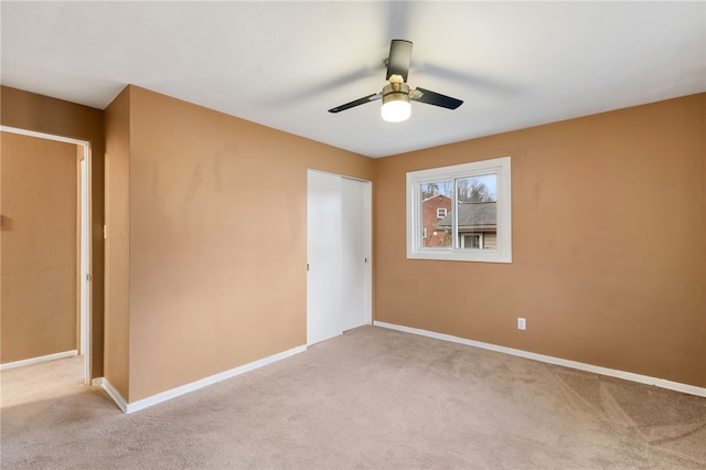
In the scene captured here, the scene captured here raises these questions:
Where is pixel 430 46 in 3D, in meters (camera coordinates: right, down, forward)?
(0.47, -1.13, 1.99)

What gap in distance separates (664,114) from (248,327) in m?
4.10

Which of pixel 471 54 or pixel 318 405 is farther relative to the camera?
pixel 318 405

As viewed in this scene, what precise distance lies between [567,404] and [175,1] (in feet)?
11.7

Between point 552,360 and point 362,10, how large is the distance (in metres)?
3.48

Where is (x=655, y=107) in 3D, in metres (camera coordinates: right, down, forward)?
(2.56, -1.08, 2.80)

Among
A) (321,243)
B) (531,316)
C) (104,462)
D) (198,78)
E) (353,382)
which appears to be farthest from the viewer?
(321,243)

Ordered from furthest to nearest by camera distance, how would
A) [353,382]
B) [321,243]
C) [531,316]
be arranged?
[321,243], [531,316], [353,382]

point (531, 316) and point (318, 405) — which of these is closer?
point (318, 405)

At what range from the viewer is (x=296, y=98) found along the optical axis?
2721 mm

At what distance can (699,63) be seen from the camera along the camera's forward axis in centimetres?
218

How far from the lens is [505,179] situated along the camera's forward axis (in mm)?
3617

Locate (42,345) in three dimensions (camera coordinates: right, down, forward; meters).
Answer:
(-3.21, 1.15, 3.42)

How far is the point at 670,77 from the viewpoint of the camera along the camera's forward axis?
2361 mm

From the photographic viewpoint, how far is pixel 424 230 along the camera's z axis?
4.47 meters

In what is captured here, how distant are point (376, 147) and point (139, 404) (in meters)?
3.50

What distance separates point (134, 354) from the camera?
2.44m

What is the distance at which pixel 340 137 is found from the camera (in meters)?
3.79

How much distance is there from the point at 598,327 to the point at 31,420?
15.1 ft

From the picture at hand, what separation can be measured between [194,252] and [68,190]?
1.97 m

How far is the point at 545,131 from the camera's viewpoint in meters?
3.36

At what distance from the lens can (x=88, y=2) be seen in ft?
5.24

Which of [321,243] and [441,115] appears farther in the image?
[321,243]
